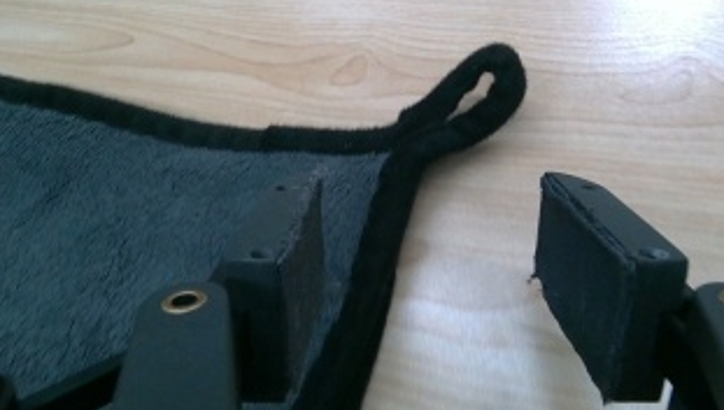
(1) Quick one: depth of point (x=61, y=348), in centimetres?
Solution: approximately 13.6 centimetres
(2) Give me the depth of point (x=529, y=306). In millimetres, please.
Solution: approximately 124 millimetres
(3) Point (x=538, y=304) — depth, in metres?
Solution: approximately 0.124 metres
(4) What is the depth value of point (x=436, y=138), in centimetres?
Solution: approximately 14.7 centimetres
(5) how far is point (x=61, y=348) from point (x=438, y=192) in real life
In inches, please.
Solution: approximately 4.2 inches
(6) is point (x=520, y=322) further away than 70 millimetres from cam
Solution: yes
